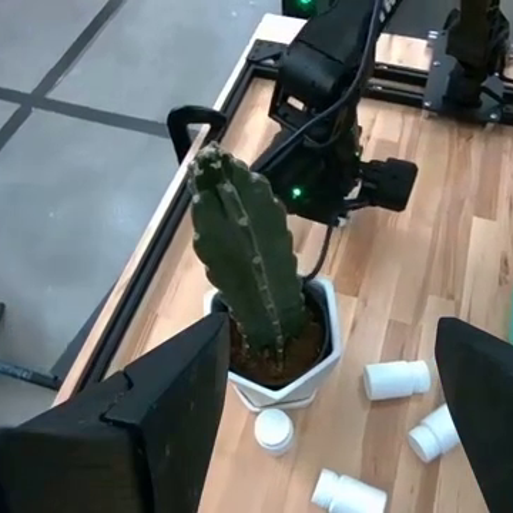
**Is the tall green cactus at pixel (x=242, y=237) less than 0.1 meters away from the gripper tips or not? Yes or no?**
No.

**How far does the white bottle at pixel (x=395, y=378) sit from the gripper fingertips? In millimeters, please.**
441

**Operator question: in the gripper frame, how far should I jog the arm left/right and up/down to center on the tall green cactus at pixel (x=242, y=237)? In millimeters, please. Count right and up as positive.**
[-47, -33]

